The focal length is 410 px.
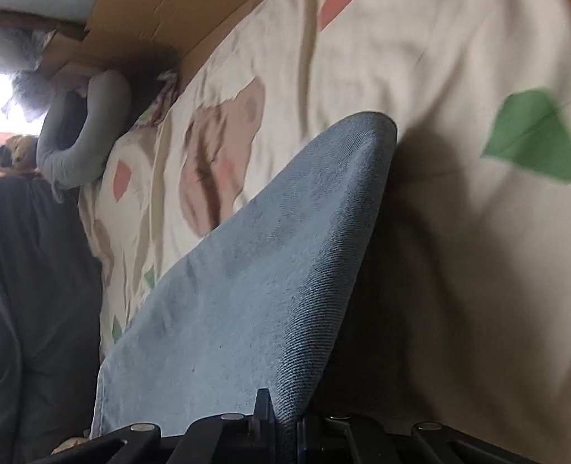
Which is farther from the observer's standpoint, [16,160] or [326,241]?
[16,160]

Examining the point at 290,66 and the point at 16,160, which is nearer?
the point at 290,66

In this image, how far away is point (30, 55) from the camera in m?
0.685

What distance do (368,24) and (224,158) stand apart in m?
0.214

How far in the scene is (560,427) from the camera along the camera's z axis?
0.118 metres

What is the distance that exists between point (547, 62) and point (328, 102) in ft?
0.557

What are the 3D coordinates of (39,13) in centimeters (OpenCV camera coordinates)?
(-48.5, -46.5, 63.9)

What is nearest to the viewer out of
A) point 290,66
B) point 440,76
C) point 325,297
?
point 325,297

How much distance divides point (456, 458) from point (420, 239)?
0.480ft

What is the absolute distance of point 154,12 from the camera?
0.612m

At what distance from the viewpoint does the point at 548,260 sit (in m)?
0.142

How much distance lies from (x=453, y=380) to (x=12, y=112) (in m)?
0.995

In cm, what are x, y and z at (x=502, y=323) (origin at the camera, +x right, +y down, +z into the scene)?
(9.2, 3.6, 15.4)

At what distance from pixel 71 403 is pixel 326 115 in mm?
889

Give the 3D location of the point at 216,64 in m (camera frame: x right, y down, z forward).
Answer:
(-0.091, -0.226, 0.517)

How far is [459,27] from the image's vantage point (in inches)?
7.60

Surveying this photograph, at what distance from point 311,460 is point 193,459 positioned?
29 mm

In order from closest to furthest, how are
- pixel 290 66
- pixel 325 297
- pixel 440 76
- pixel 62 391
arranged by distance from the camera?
1. pixel 325 297
2. pixel 440 76
3. pixel 290 66
4. pixel 62 391

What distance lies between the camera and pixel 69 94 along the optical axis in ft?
2.685

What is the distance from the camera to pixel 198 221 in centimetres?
46.1

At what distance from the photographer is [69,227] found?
33.53 inches

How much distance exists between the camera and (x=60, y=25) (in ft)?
2.201
